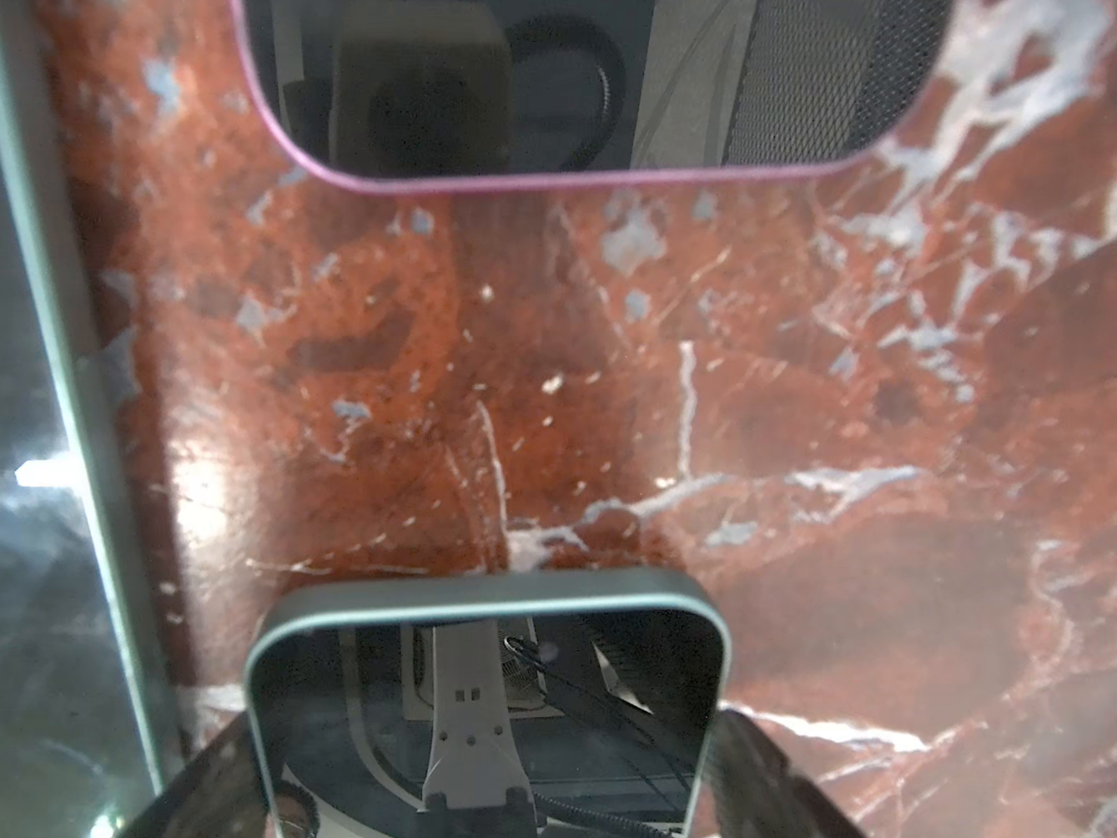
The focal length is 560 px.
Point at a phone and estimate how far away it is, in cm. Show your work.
Location: (644, 11)
Endpoints: (242, 50), (937, 50)
Size in the image = 937 - 242 = 695 px
Physical size ≈ 7.1 cm
Depth = focal length * physical size / size in the image = 560 * 7.1 / 695 = 5.7 cm
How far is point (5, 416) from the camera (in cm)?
6.2
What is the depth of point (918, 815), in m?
0.127
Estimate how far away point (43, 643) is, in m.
0.075
